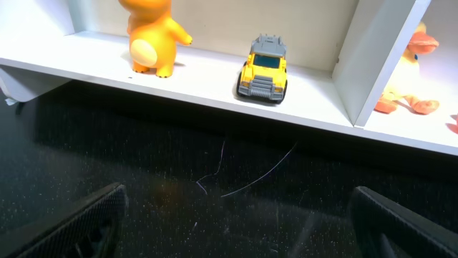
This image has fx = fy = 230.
1. Looking at this image, is the orange duck placed to the right or the left of the yellow toy truck?
left
2. Can you confirm whether the yellow toy truck is wider than 2 centimeters?
yes
